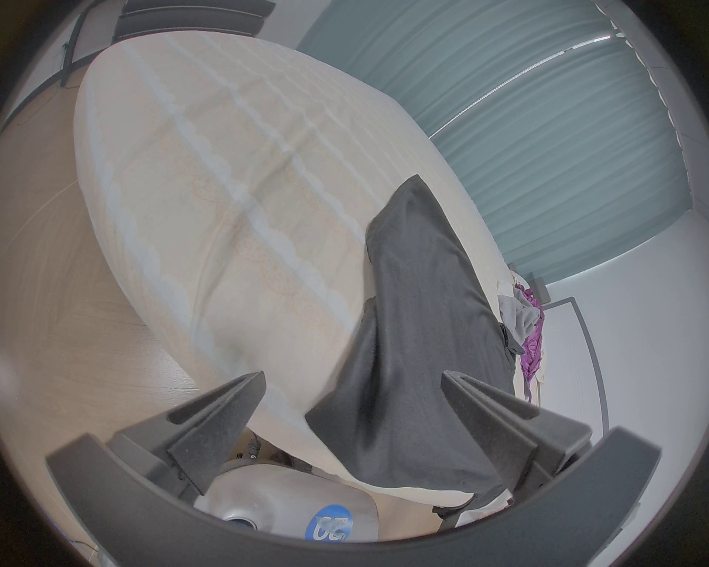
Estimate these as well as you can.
Q: Distance of pixel <300, 217> from the lens? I need it in metres. Use a full sentence.
A: From where the picture was taken, pixel <300, 217> is about 0.147 m away.
Q: Kindly provide the distance between pixel <276, 332> and pixel <491, 282>. I need it in metres. Use a full sentence.
A: The 3D distance between pixel <276, 332> and pixel <491, 282> comes to 0.651 m.
Q: depth from camera for pixel <475, 209>
I need it in metres. Use a full sentence.
A: The distance from the camera to pixel <475, 209> is 1.023 m.
